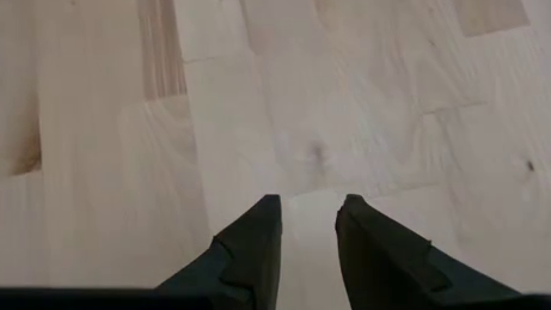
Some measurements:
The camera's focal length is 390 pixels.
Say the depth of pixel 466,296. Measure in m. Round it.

Approximately 0.06m.

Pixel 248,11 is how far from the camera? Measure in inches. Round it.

Maybe 10in.

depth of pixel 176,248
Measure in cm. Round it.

I'd say 22cm.

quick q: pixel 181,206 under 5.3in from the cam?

No

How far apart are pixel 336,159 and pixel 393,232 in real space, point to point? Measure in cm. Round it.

The distance is about 16cm.

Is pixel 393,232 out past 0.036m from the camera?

Yes

